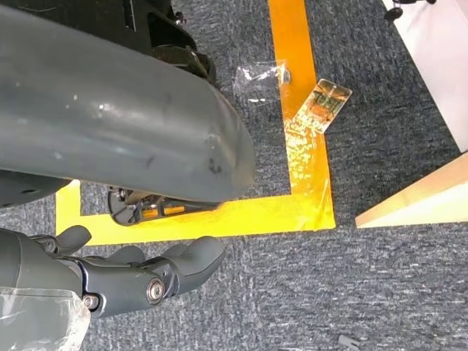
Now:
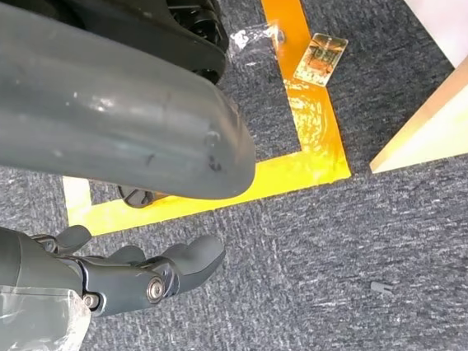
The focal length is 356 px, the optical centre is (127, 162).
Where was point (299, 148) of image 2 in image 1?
[289, 191]
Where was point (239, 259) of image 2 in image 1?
[215, 292]
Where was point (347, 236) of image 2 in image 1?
[323, 286]
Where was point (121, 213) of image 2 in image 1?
[108, 229]
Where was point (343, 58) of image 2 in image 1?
[344, 108]
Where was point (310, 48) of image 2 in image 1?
[314, 92]
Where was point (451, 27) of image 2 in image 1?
[453, 96]
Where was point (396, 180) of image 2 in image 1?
[379, 238]
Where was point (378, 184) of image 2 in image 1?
[361, 240]
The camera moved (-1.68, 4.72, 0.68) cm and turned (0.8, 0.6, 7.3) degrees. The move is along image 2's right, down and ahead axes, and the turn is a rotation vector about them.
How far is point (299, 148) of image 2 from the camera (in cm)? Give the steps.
In image 1: (289, 191)
Lens distortion: small
With the camera's turn undone = (289, 191) rotated by (-0.8, -0.6, -7.3) degrees = (287, 175)
Disparity in y = 175 - 148 = 27 px
Pixels from centre = 175 - 162 = 13 px
Depth = (focal length × move down - pixels from centre × move ahead) / disparity = (356 × 4.72 - 13 × 0.68) / 27 = (1680.32 - 8.84) / 27 = 1671.48 / 27 = 61.9 cm
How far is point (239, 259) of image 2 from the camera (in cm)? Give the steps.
In image 1: (215, 292)
Lens distortion: small
With the camera's turn undone = (215, 292) rotated by (-0.8, -0.6, -7.3) degrees = (228, 285)
Disparity in y = 285 - 259 = 26 px
Pixels from centre = 285 - 162 = 123 px
Depth = (focal length × move down - pixels from centre × move ahead) / disparity = (356 × 4.72 - 123 × 0.68) / 26 = (1680.32 - 83.64) / 26 = 1596.68 / 26 = 61.4 cm
